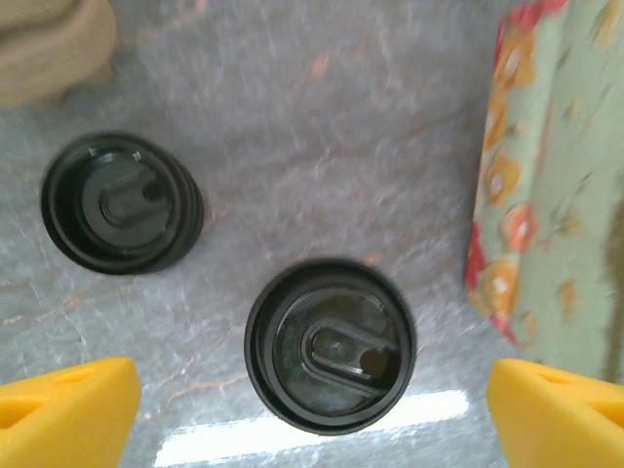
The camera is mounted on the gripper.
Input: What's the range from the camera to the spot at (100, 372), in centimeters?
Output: The camera is 8.0 cm from the spot at (100, 372).
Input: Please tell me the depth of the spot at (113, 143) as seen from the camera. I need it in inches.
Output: 9.3 in.
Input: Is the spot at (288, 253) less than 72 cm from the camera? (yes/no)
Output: Yes.
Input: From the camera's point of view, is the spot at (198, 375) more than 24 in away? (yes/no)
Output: No.
